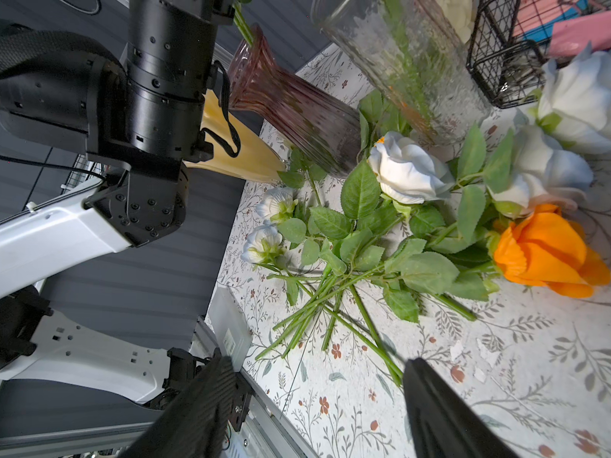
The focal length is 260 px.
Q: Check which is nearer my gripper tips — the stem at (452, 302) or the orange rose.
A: the orange rose
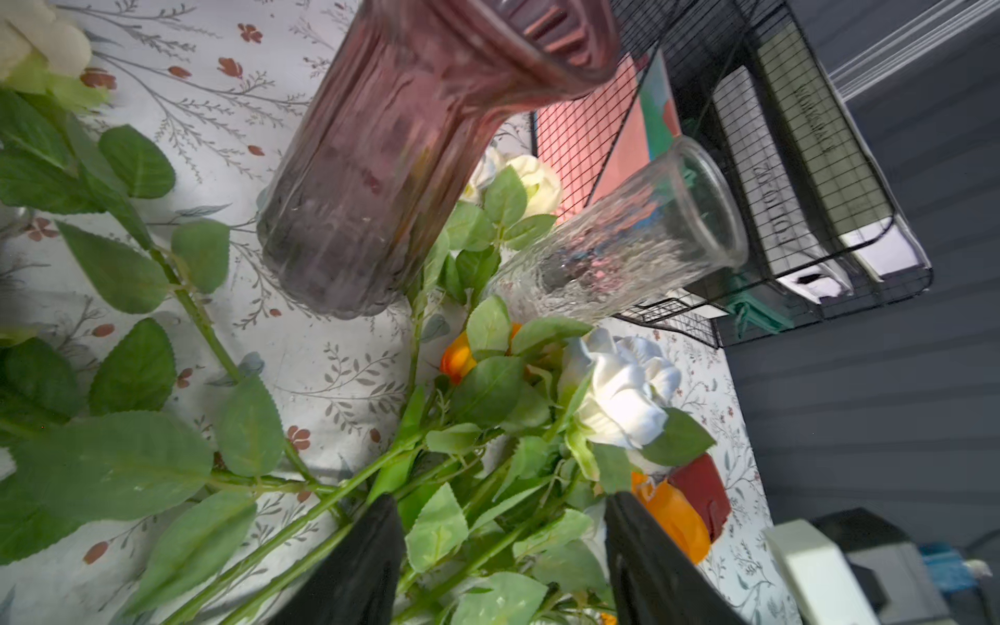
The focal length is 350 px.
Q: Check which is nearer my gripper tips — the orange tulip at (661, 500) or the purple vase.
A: the purple vase
